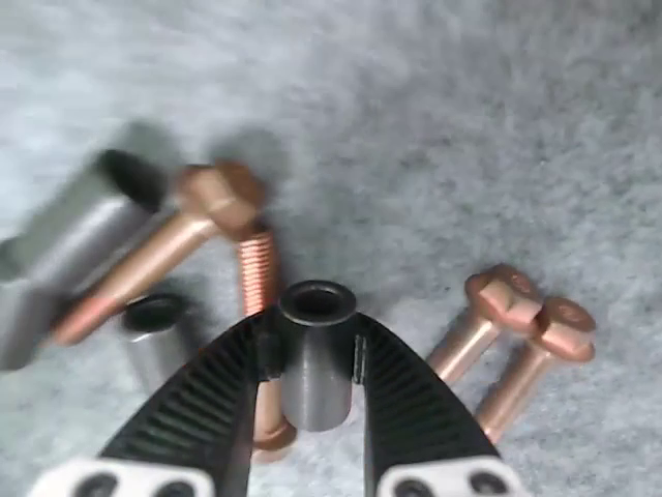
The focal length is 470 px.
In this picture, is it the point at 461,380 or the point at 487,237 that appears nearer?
the point at 487,237

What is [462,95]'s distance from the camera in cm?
10.2

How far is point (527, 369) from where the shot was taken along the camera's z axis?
0.427ft

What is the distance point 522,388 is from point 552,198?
2.21 inches

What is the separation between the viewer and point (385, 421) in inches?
3.56

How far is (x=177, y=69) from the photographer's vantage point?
9.9 centimetres

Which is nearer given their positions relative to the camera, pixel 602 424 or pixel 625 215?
pixel 625 215

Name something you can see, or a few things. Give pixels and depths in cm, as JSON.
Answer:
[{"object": "dark sleeve", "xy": [316, 377], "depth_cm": 11.3}, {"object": "loose sleeve", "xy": [156, 335], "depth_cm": 11.7}]

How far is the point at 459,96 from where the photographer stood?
0.333 feet

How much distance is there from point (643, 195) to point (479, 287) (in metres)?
0.04

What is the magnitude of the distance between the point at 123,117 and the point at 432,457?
0.310 ft

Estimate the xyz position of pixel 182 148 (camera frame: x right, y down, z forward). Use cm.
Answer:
(-3.6, -2.3, 10.8)

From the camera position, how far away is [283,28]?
0.10 meters

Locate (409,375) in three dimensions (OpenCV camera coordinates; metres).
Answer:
(0.015, 0.028, 0.103)

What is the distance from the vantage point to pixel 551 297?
127 mm

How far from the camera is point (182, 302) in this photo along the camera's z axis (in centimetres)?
12.5

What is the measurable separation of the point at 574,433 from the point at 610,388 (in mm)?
22

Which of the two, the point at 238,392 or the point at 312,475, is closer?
the point at 238,392
